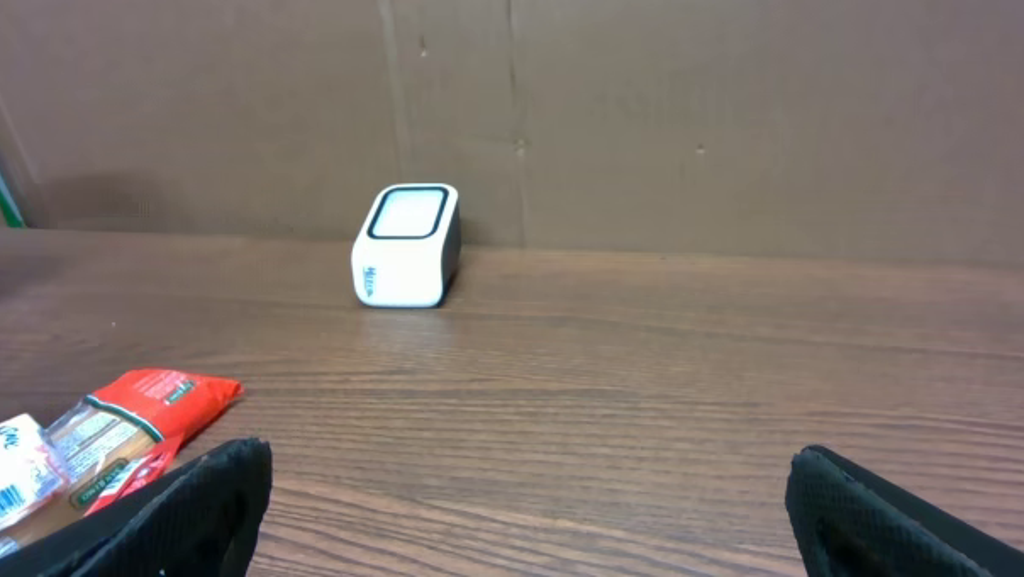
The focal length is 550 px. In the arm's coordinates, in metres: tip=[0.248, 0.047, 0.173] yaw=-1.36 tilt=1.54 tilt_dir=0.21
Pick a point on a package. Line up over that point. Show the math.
Package: at (119, 433)
Where the gripper would land: below the picture
Offset right in the picture ≈ -0.265 m
Offset up in the picture ≈ 0.192 m
Picture right, in the arm's axes = (cos(yaw), sin(yaw)) = (cos(-1.36), sin(-1.36)) = (0.209, -0.978)
Picture up, in the arm's axes = (-sin(yaw), cos(yaw)) = (0.978, 0.209)
Move = offset right * picture right + offset up * picture up = -0.265 * (0.209, -0.978) + 0.192 * (0.978, 0.209) = (0.132, 0.299) m
Goal = tip + move = (0.248, 0.047) + (0.132, 0.299) = (0.380, 0.346) m
Length of the move = sqrt(0.132^2 + 0.299^2) = 0.327 m
Lined up to begin with (within 0.02 m)? 0.327 >= 0.02, so no
